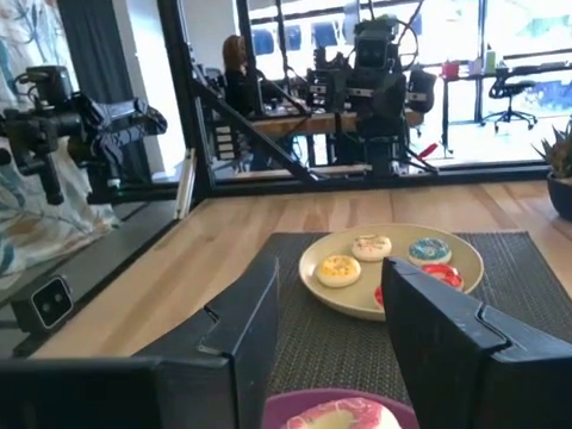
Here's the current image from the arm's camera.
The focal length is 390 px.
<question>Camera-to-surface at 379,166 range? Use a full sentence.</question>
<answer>Along the camera's viewing axis, the surface at 379,166 is 74 cm out.</answer>
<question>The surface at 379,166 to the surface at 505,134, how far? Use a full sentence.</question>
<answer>The estimated distance from the surface at 505,134 to the surface at 379,166 is 342 cm.</answer>
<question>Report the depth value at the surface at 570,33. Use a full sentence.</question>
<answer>The photo places the surface at 570,33 at a depth of 321 cm.</answer>
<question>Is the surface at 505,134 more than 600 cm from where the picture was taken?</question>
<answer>No.</answer>
